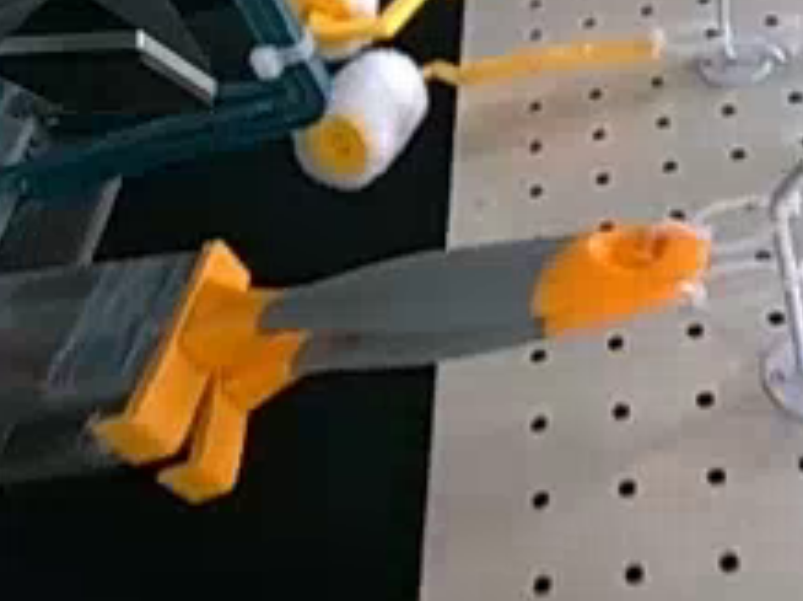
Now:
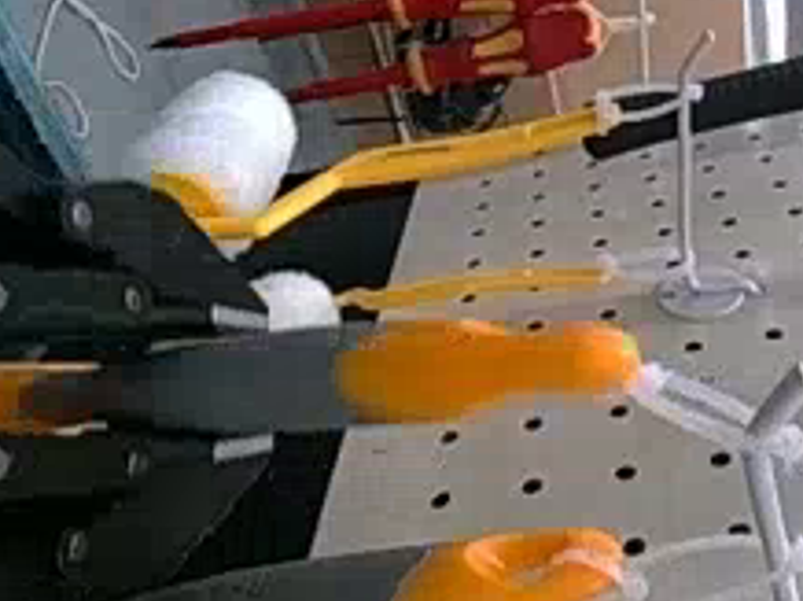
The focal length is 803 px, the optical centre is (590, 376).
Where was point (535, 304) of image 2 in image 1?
[594, 73]
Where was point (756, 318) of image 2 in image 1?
[782, 83]
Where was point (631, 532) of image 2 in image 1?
hidden
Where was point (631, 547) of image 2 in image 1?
hidden
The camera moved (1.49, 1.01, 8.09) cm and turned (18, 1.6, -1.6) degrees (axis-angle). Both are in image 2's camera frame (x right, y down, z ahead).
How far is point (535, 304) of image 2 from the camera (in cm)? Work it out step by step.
Match in image 1: (594, 73)
Lens distortion: small
Without the rotation = (594, 73) rotated by (-18, -1.6, 1.6) degrees = (576, 338)
Disparity in x = 576 - 535 = 41 px
Pixels from centre = 576 - 590 = -14 px
Depth = (focal length * move right - pixels from centre * move ahead) / disparity = (803 * 1.49 - (-14) * 8.09) / 41 = (1196.47 - (-113.26)) / 41 = 1309.73 / 41 = 31.9 cm
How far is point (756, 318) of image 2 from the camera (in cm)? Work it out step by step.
Match in image 1: (782, 83)
Lens distortion: small
Without the rotation = (782, 83) rotated by (-18, -1.6, 1.6) degrees = (752, 353)
Disparity in y = 353 - 318 = 35 px
Pixels from centre = 353 - 376 = -23 px
Depth = (focal length * move down - pixels from centre * move ahead) / disparity = (803 * 1.01 - (-23) * 8.09) / 35 = (811.03 - (-186.07)) / 35 = 997.1 / 35 = 28.5 cm
